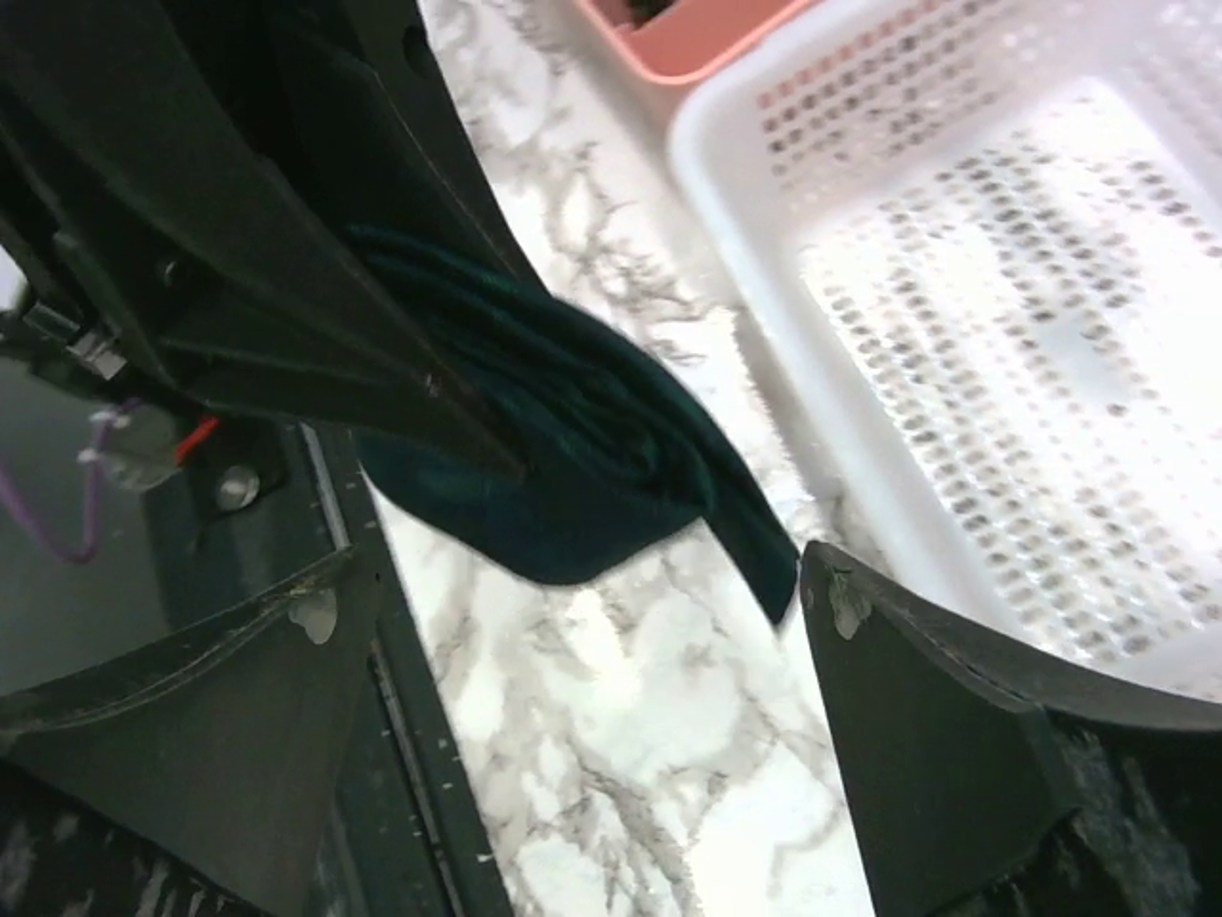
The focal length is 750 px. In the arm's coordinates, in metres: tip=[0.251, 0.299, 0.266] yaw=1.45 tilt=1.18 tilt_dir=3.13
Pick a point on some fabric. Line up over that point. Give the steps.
Fabric: pixel (631, 463)
Going straight down, the gripper lands at: (736, 639)
Offset right in the image ≈ 0.007 m (measured parallel to the ground, though from here the point appears left of the landing spot)
Offset up in the image ≈ 0.022 m
Image right, in the arm's axes = (cos(yaw), sin(yaw)) = (cos(1.45), sin(1.45)) = (0.121, 0.993)
Image up, in the arm's axes = (-sin(yaw), cos(yaw)) = (-0.993, 0.121)
Move = offset right * image right + offset up * image up = 0.007 * (0.121, 0.993) + 0.022 * (-0.993, 0.121) = (-0.021, 0.010) m
Target = tip + move = (0.251, 0.299) + (-0.021, 0.010) = (0.230, 0.309) m
Length of the move = sqrt((-0.021)^2 + 0.010^2) = 0.023 m
Lined up before the move (within 0.02 m)? 0.023 >= 0.02, so no
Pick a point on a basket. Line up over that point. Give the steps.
Basket: pixel (957, 195)
Going straight down, the gripper lands at: (736, 639)
Offset right in the image ≈ 0.134 m
Offset up in the image ≈ 0.228 m
Image right, in the arm's axes = (cos(yaw), sin(yaw)) = (cos(1.45), sin(1.45)) = (0.121, 0.993)
Image up, in the arm's axes = (-sin(yaw), cos(yaw)) = (-0.993, 0.121)
Move = offset right * image right + offset up * image up = 0.134 * (0.121, 0.993) + 0.228 * (-0.993, 0.121) = (-0.210, 0.161) m
Target = tip + move = (0.251, 0.299) + (-0.210, 0.161) = (0.041, 0.460) m
Length of the move = sqrt((-0.210)^2 + 0.161^2) = 0.265 m
Lined up before the move (within 0.02 m)? 0.265 >= 0.02, so no
